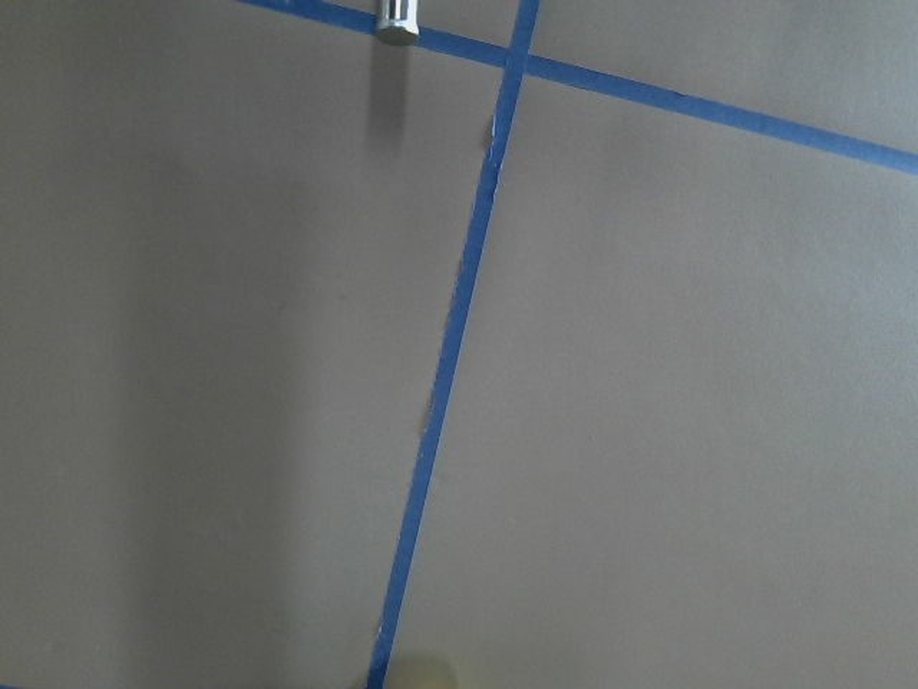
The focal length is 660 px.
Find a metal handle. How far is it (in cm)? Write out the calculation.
Location: (396, 25)
Endpoints: (377, 22), (416, 22)
Apparent span = 416 - 377 = 39 px
Physical span: about 1.6 cm
Depth = focal length * physical span / apparent span = 660 * 1.6 / 39 = 27.1 cm
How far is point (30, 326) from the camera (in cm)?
34.0
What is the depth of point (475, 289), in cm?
35.5
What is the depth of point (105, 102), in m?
0.328
